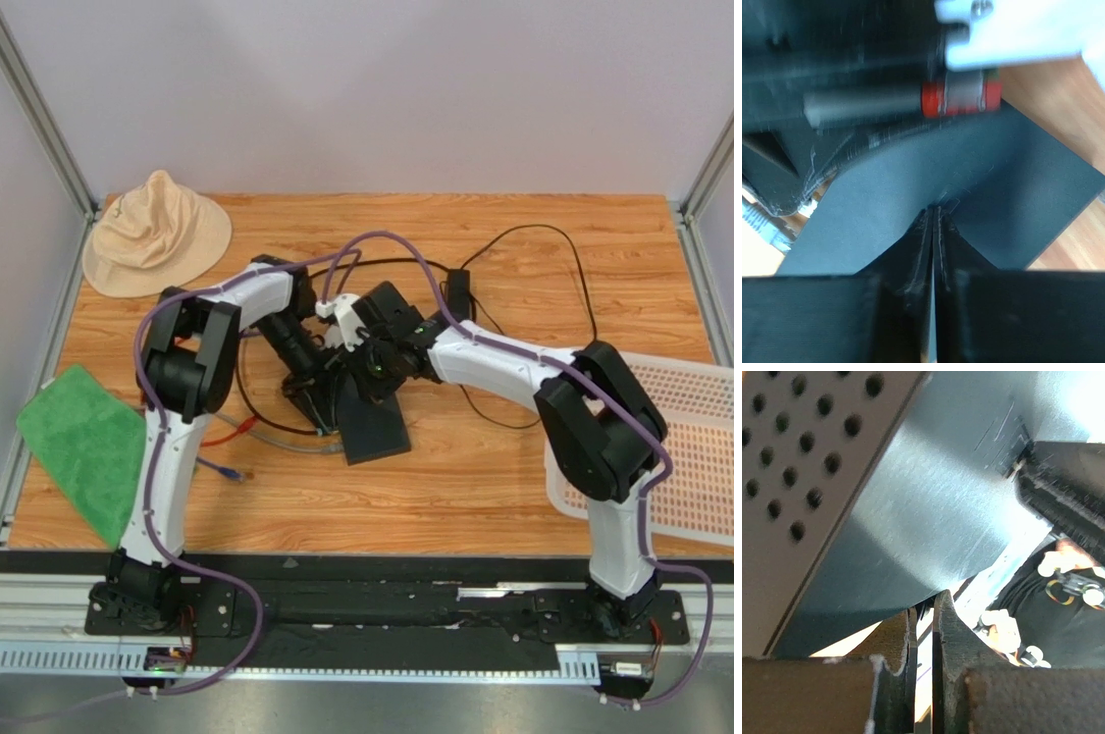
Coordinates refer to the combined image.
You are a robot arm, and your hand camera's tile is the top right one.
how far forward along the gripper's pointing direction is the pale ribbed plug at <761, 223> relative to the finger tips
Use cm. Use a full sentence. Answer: In the gripper's forward direction, the gap from the tips to the pale ribbed plug at <761, 223> measures 2.0 cm.
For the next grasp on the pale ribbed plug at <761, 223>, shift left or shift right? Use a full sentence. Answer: Horizontally, the pale ribbed plug at <761, 223> is offset from the gripper to the left.
